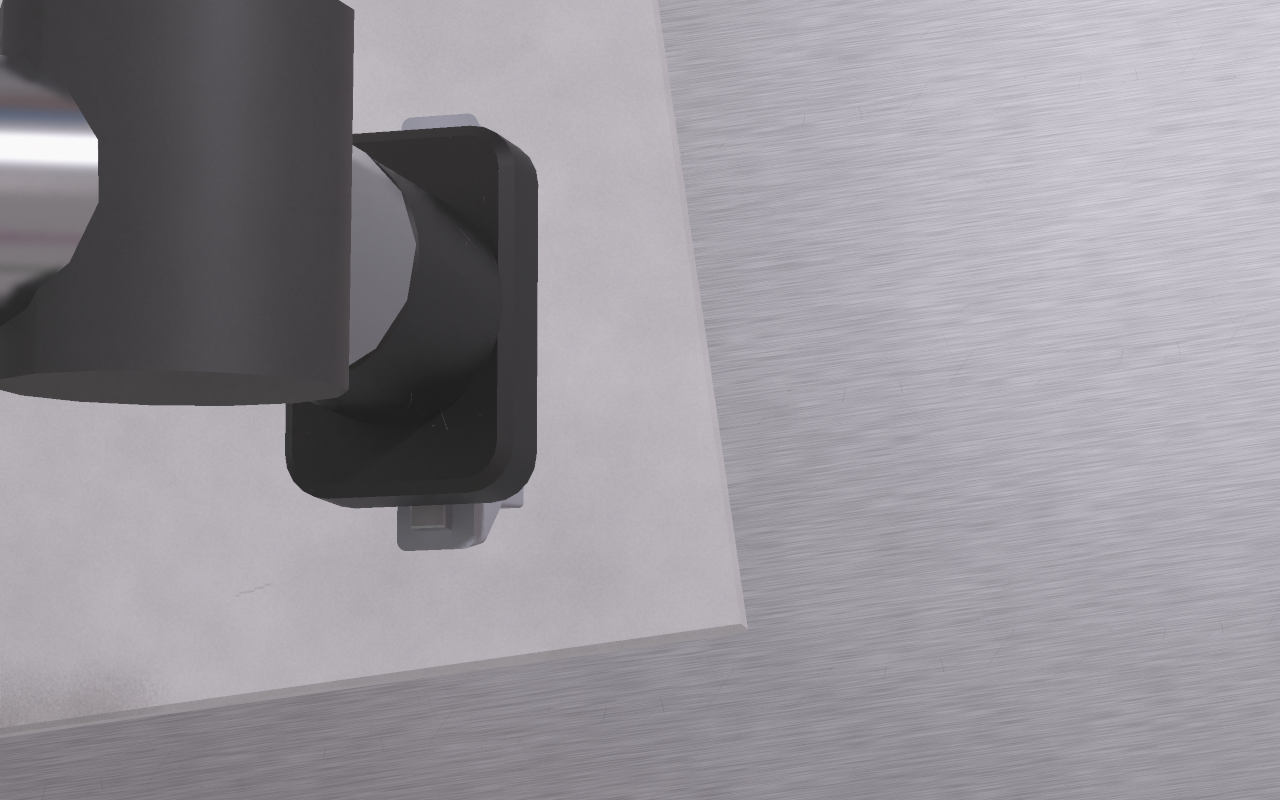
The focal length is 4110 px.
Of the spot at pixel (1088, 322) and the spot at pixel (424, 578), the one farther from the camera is the spot at pixel (1088, 322).
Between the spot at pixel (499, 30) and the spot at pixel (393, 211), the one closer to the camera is the spot at pixel (393, 211).
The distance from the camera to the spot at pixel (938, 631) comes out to 2.19 metres.
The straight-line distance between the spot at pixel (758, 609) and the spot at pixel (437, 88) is 0.92 metres.
